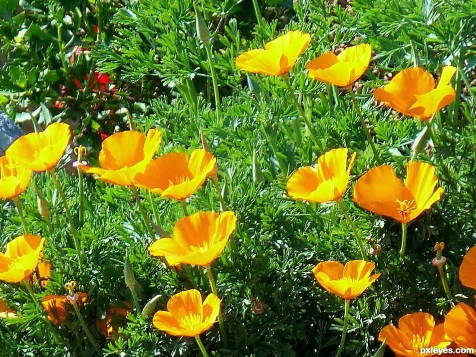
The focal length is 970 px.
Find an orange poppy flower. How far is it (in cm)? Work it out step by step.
Position in the image: (396, 193)
Edges: (354, 195), (442, 189)
Size in pixels = sqrt((442 - 354)^2 + (195 - 189)^2) = 88 px
Physical size: about 5.8 cm
Depth = focal length * physical size / size in pixels = 970 * 5.8 / 88 = 63.9 cm
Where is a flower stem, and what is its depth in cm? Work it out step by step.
Position in the image: (68, 216)
Edges: (52, 168), (81, 265)
Size in pixels = sqrt((81 - 52)^2 + (265 - 168)^2) = 101 px
Physical size: about 7.0 cm
Depth = focal length * physical size / size in pixels = 970 * 7.0 / 101 = 67.2 cm
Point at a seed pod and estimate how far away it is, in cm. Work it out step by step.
Position in the image: (200, 25)
Edges: (194, 2), (205, 42)
Size in pixels = sqrt((205 - 194)^2 + (42 - 2)^2) = 41 px
Physical size: about 3.4 cm
Depth = focal length * physical size / size in pixels = 970 * 3.4 / 41 = 80.4 cm
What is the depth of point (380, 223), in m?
0.659
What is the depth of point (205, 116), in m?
0.809
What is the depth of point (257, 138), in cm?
78.0
